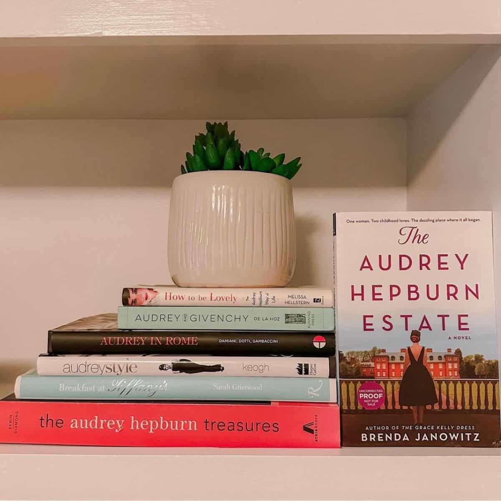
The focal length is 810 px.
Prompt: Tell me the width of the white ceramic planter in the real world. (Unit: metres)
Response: about 0.117 m

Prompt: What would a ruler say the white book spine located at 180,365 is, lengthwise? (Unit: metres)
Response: about 0.240 m

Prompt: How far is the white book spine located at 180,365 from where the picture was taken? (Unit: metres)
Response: about 0.665 m

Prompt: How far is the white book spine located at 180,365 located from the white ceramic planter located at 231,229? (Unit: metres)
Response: about 0.142 m

